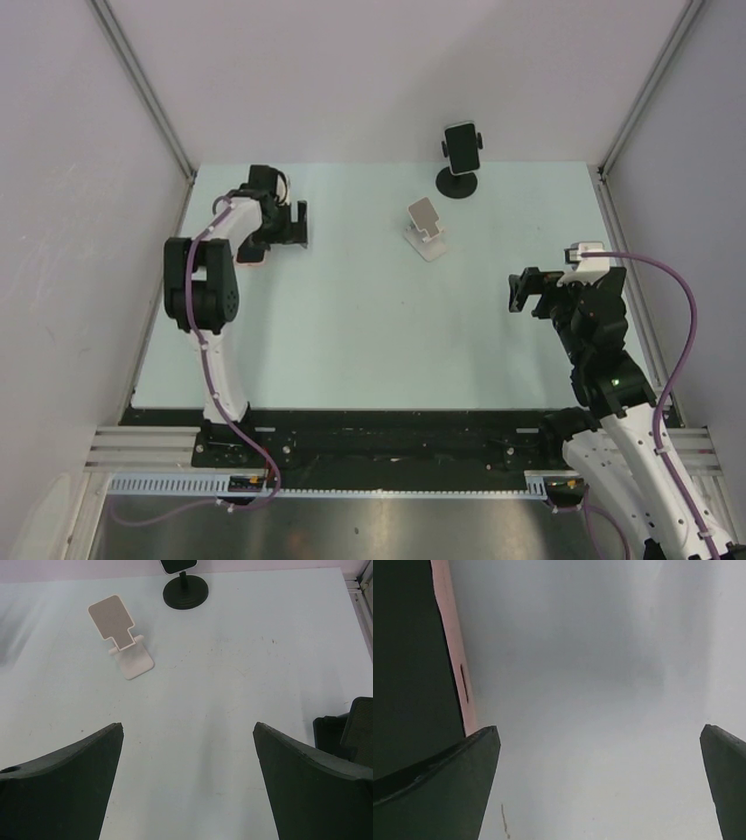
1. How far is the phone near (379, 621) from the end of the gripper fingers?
100 millimeters
